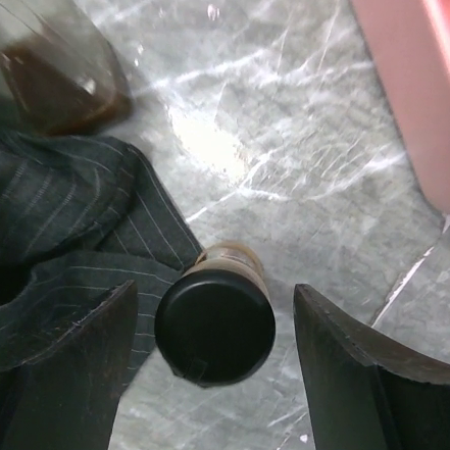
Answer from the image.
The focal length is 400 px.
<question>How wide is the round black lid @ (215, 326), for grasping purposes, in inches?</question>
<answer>1.5 inches</answer>
